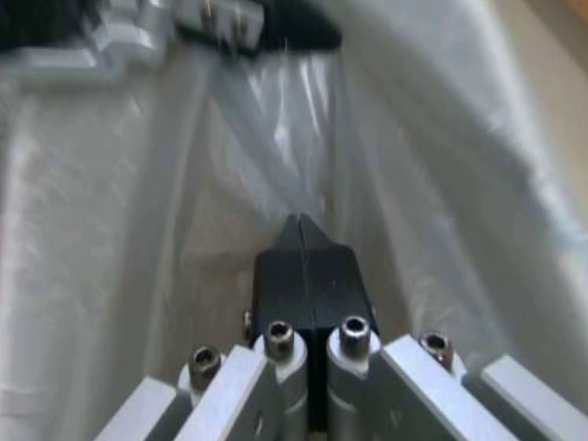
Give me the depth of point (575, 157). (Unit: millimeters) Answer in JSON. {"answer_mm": 280}
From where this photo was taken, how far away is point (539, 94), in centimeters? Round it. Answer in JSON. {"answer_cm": 29}
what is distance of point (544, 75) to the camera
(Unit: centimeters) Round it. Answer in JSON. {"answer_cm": 28}
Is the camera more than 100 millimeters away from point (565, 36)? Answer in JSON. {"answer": true}
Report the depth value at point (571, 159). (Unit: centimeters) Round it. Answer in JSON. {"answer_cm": 28}
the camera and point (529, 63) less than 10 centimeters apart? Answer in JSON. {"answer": false}
